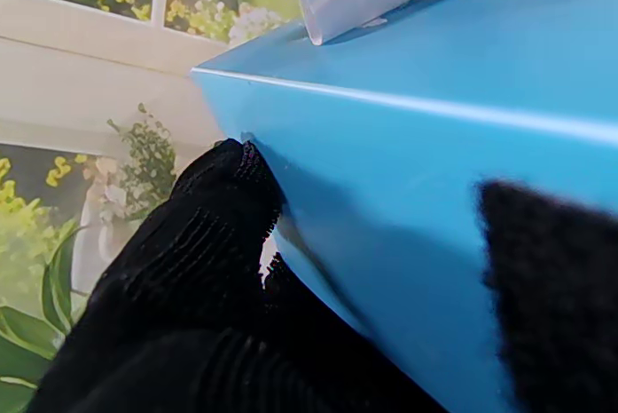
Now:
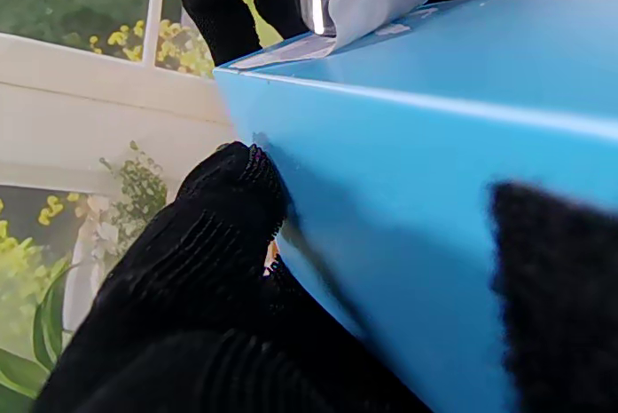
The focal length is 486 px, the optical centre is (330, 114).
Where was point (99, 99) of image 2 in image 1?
[107, 59]
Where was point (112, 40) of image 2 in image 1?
out of view
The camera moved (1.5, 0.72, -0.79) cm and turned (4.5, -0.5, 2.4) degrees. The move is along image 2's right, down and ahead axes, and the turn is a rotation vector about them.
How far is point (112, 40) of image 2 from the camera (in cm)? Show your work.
In image 1: out of view, so can't triangulate
Estimated depth ≈ 46.4 cm
